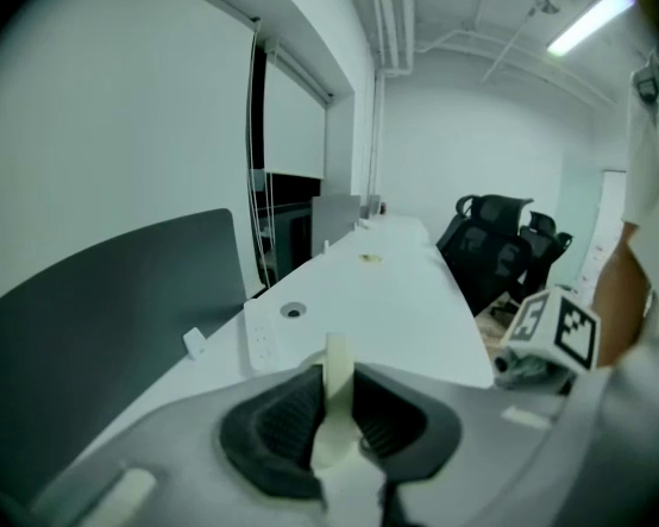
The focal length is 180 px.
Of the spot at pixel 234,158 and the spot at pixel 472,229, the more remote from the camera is the spot at pixel 472,229.
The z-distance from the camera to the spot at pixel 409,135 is 1981 millimetres.
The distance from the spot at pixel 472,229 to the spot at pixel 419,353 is 802 millimetres.
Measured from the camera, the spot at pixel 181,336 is 255 millimetres away.
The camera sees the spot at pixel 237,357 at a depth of 293 millimetres.
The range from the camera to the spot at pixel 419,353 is 323 millimetres.
